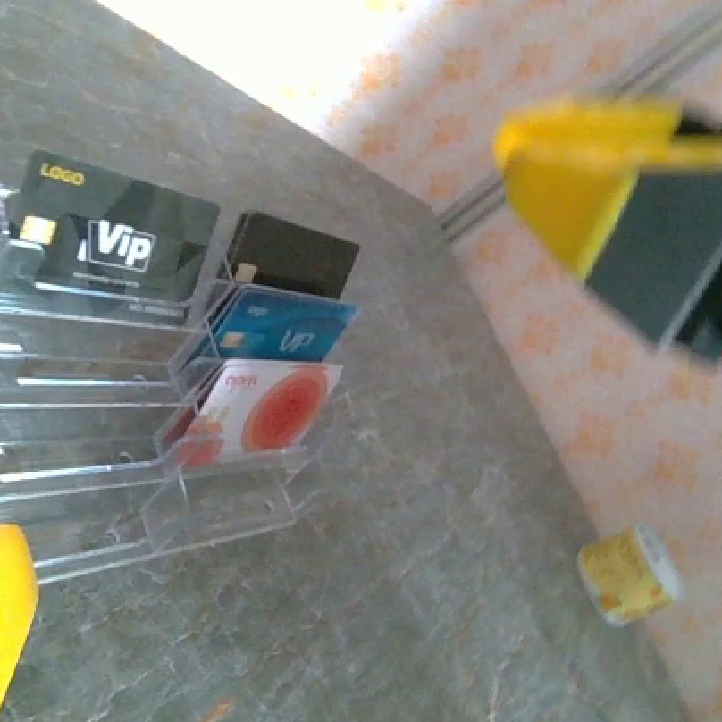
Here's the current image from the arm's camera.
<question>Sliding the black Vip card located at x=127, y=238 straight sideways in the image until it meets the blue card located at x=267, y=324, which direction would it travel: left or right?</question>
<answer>right</answer>
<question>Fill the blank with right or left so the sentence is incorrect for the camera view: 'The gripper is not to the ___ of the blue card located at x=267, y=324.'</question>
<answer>right</answer>
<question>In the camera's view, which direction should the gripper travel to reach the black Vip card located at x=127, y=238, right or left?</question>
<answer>left</answer>
